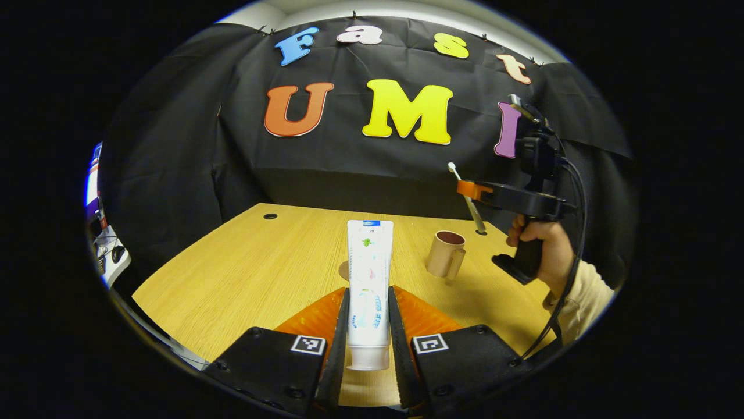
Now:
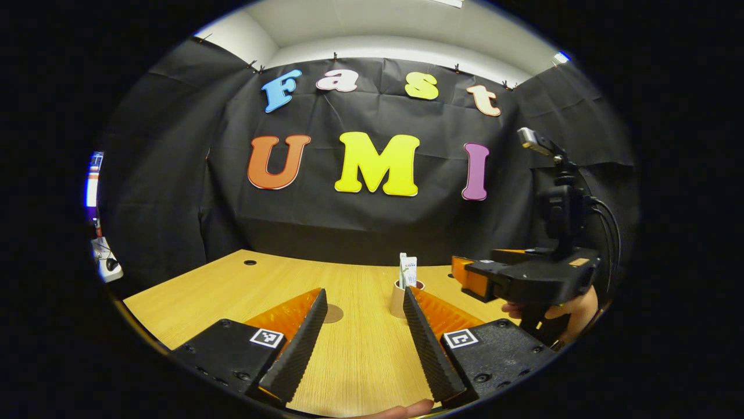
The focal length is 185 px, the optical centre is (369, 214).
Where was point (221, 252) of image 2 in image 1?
[238, 208]
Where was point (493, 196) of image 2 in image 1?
[522, 158]
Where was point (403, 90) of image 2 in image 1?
[432, 47]
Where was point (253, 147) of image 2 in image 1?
[269, 98]
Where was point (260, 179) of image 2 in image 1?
[279, 127]
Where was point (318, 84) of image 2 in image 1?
[339, 37]
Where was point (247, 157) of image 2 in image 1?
[263, 107]
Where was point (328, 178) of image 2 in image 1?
[355, 124]
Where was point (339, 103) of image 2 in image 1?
[364, 54]
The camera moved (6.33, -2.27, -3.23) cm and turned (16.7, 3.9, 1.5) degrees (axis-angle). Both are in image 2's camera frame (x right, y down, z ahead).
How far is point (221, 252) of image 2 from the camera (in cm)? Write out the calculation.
Same point in image 1: (238, 208)
Lens distortion: too large to triangulate
Depth ≈ 65.5 cm
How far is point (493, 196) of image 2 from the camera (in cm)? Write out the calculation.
Same point in image 1: (522, 158)
Lens distortion: too large to triangulate
Depth ≈ 75.0 cm
